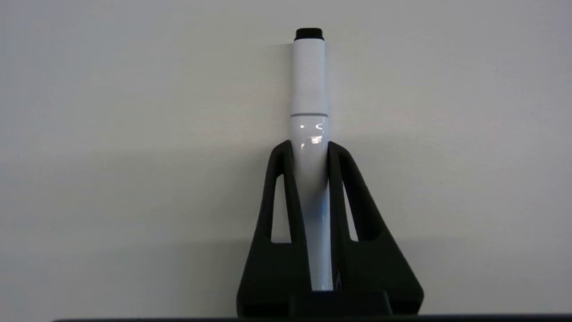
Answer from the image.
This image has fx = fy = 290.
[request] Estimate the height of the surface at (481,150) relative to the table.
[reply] Relative to the table, the height of the surface at (481,150) is 0.0 centimetres.
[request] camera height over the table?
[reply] The lens's height over the table is 13.5 centimetres.
